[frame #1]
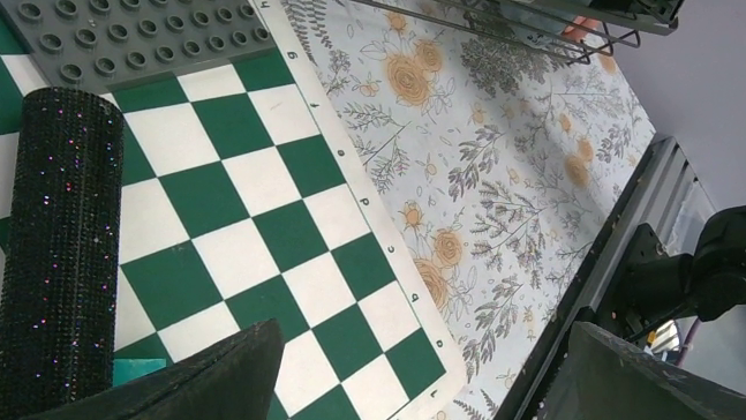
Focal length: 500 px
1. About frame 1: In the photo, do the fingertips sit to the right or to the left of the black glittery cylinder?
right
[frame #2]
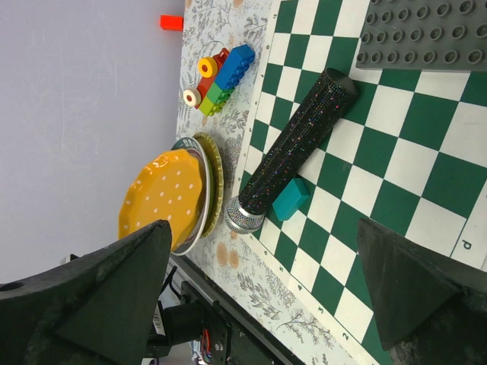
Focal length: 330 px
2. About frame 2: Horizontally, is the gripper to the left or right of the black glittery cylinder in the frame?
left
